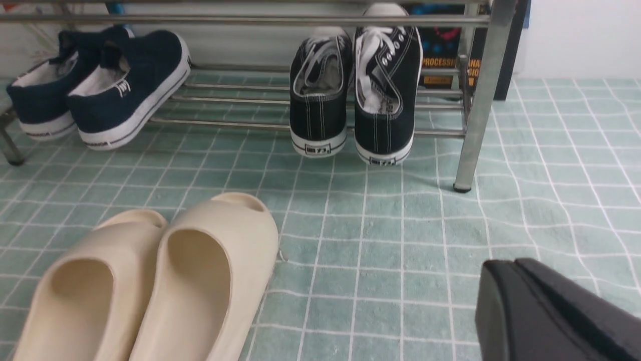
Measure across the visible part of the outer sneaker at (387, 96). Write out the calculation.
Physical size ≈ 7.1 cm
Edge pixels: (355, 96), (415, 96)
Apparent size = 415 - 355 = 60 px
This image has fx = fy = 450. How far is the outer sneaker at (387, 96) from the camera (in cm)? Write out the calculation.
Depth = focal length * physical size / apparent size = 450 * 7.1 / 60 = 53.2 cm
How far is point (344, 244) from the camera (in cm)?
53.0
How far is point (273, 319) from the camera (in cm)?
46.4
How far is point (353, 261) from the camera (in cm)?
51.2
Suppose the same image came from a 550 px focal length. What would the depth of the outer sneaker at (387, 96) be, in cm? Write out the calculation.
Depth = focal length * physical size / apparent size = 550 * 7.1 / 60 = 65.1 cm
